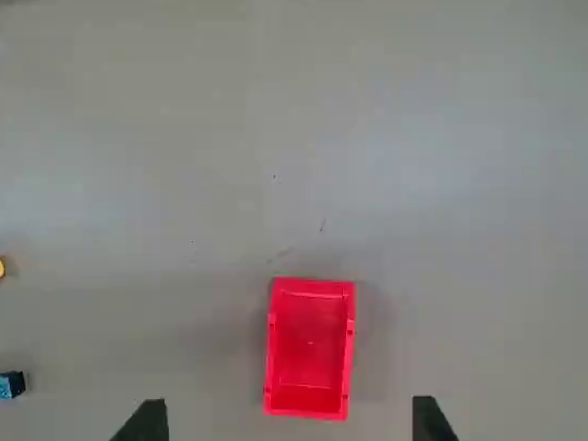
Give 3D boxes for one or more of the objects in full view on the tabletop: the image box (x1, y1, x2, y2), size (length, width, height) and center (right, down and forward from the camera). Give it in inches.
red plastic tray: [263, 278, 355, 421], [6.9, 4.4, 3.0], [0.9, 6.7, 22.1] in

